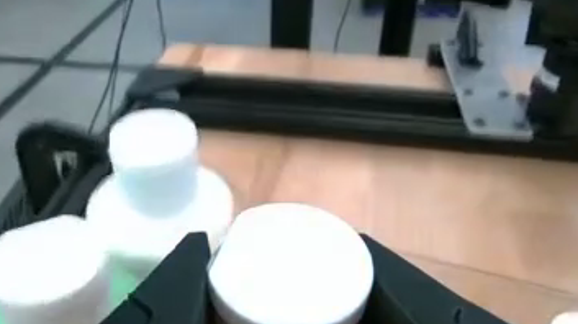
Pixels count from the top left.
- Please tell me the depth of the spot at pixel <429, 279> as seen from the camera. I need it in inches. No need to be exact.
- Depth: 3 in.
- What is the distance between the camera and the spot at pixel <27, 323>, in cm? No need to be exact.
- Around 11 cm.
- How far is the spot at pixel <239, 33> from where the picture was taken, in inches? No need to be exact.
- The spot at pixel <239, 33> sits about 101 in away.
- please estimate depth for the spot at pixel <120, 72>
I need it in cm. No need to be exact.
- The camera is 223 cm from the spot at pixel <120, 72>.
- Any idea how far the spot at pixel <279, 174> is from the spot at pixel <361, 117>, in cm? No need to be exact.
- Around 9 cm, point to point.
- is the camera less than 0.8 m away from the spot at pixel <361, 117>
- Yes
